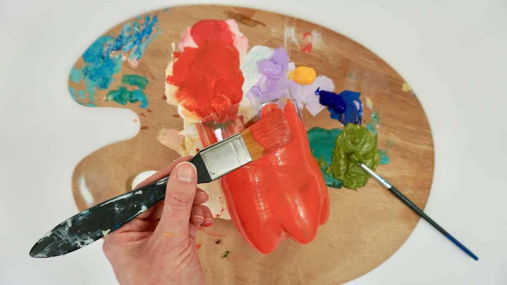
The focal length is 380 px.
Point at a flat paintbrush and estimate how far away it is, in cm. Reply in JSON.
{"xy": [155, 192], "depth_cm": 27.0}
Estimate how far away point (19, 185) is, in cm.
37.7
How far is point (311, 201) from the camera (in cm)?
33.3
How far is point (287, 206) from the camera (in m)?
0.33
